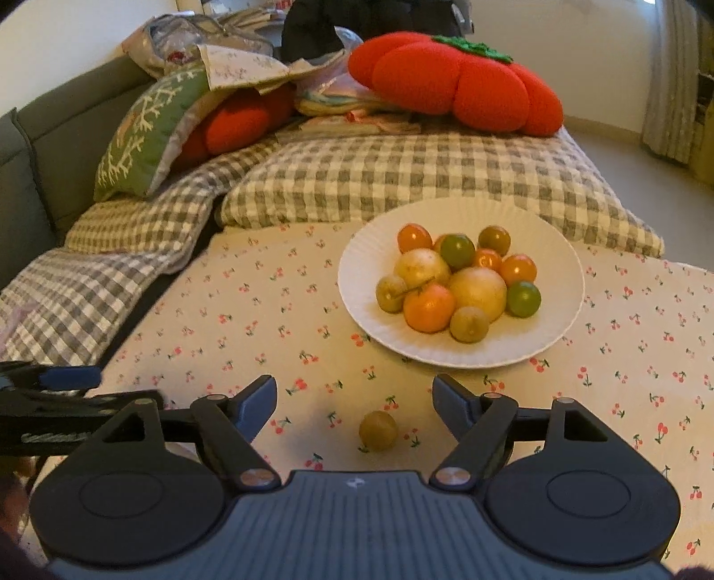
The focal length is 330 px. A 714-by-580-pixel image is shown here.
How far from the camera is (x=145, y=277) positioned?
354mm

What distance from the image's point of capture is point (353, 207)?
1.292 ft

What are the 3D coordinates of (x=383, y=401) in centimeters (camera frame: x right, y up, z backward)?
(2.1, -7.3, -23.7)

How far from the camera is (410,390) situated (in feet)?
0.783

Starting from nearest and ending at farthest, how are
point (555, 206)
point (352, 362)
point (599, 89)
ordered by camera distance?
point (352, 362) < point (555, 206) < point (599, 89)

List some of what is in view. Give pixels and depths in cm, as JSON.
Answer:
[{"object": "white plate", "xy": [554, 250], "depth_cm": 25.9}, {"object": "single olive-green fruit", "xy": [378, 431], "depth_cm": 20.2}, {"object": "cherry-print cloth", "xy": [250, 312], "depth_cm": 33.0}]

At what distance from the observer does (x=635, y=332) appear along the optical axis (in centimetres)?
22.7

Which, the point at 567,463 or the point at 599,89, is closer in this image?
the point at 567,463

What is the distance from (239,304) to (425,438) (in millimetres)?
235

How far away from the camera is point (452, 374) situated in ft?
0.782

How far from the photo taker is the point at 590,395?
0.202 m

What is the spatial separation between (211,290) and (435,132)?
1.251 feet

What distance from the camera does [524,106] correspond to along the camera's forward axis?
1.161 ft

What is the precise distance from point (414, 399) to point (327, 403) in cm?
6.5

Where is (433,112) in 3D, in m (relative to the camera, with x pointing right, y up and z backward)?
(0.111, 0.269, -0.405)

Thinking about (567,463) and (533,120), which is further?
(533,120)

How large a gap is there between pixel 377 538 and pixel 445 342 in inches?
7.77

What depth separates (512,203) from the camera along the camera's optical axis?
32.8 cm
